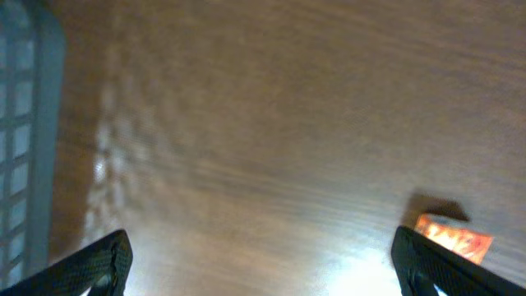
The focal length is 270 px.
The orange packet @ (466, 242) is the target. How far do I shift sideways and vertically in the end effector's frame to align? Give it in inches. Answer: Go 7.0in right and 4.1in down.
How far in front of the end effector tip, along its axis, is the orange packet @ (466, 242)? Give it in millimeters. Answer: Something like 101mm.
